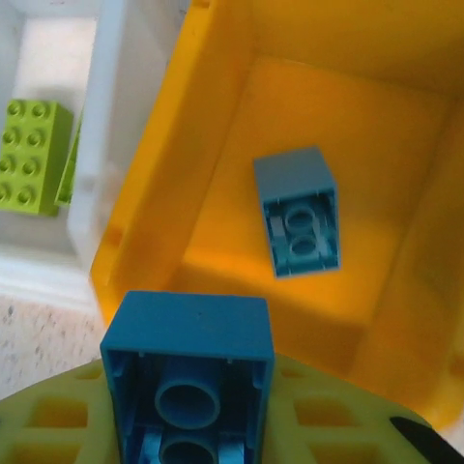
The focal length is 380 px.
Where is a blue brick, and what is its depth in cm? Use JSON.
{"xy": [189, 372], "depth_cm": 7.3}
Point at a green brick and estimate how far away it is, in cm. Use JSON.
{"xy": [30, 157], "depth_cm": 20.8}
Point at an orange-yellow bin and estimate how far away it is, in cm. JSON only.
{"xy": [165, 126], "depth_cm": 13.1}
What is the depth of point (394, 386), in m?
0.13
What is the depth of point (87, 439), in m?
0.06
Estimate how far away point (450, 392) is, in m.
0.10
